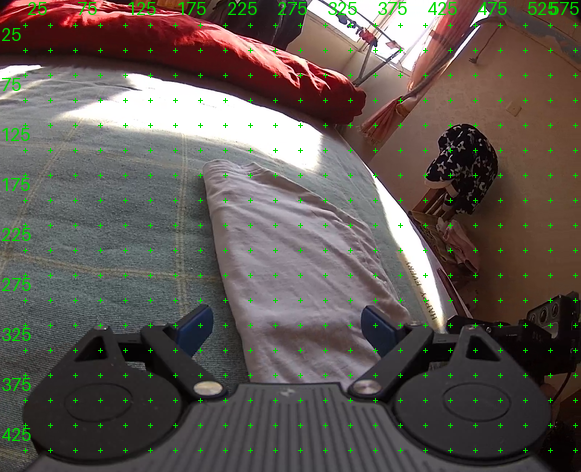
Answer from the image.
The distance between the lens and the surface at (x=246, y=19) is 1.150 metres.
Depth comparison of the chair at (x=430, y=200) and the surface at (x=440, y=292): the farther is the chair at (x=430, y=200).
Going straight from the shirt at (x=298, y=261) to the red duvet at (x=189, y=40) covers 0.665 metres.
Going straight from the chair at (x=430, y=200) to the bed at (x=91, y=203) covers 1.350 metres.
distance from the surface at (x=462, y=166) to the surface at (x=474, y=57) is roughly 1.092 metres
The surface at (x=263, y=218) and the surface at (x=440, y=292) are 0.417 metres apart.
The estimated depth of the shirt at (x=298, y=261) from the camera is 0.271 metres.
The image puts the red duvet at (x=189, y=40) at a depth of 0.524 metres.
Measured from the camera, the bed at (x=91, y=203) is 0.202 metres away.
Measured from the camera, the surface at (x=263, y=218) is 0.284 metres away.
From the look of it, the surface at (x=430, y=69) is 1.463 metres from the camera.
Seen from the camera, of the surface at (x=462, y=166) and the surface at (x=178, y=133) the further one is the surface at (x=462, y=166).
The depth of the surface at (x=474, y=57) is 1.199 metres.
